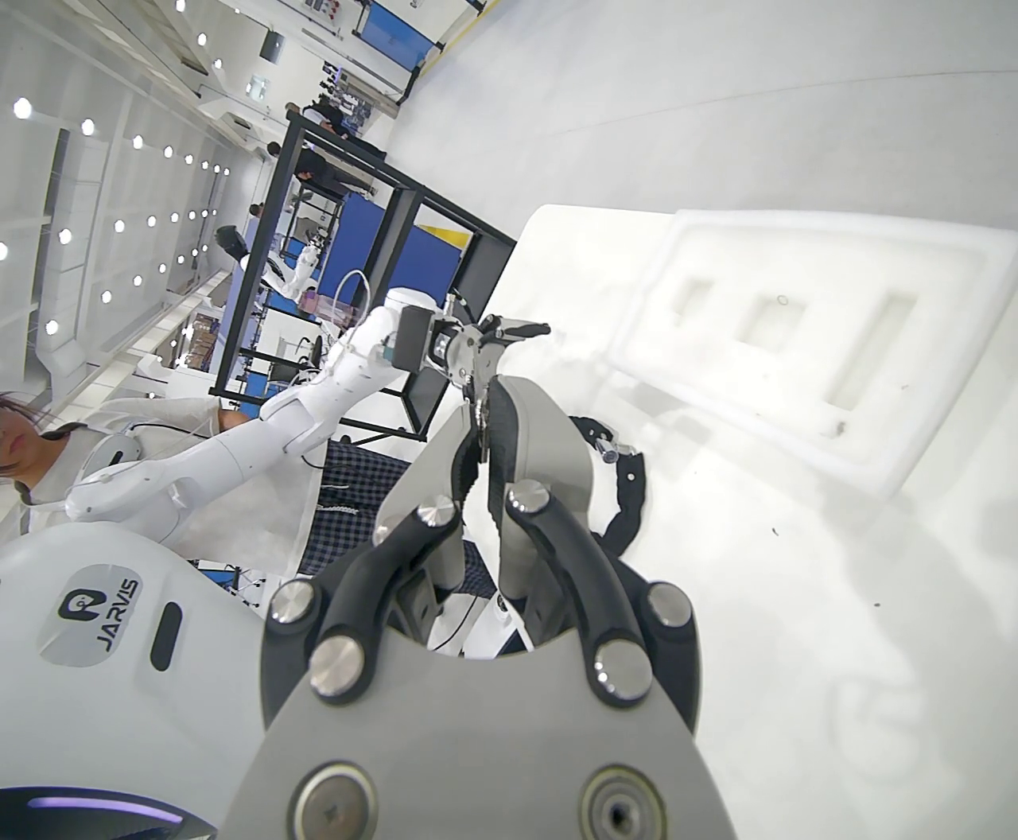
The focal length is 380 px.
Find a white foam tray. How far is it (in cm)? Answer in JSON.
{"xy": [836, 336], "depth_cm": 29.9}
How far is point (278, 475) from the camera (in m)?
0.897
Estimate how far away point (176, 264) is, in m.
5.365
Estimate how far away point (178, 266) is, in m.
5.389
